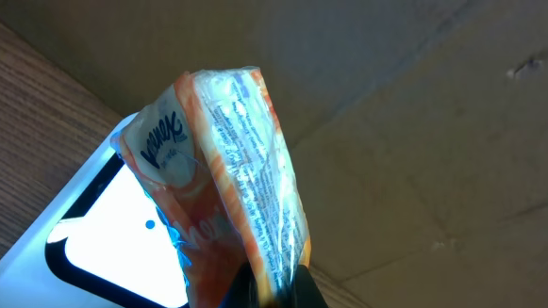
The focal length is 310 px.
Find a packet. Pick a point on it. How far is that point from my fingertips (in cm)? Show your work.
Where the fingertips would meet: pixel (282, 280), depth: about 9.5 cm
Packet: pixel (201, 144), depth: about 7.7 cm
Forward = object depth - fingertip depth = 7.7 - 9.5 = -1.8 cm
Right of the fingertips: about -2.0 cm
Down from the fingertips: about -4.1 cm
Distance = sqrt(forward^2 + right^2 + down^2) = sqrt((-1.8)^2 + (-2.0)^2 + (-4.1)^2) = 4.9 cm
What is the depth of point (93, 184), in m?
0.14
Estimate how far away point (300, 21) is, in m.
0.18
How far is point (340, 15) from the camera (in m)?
0.18
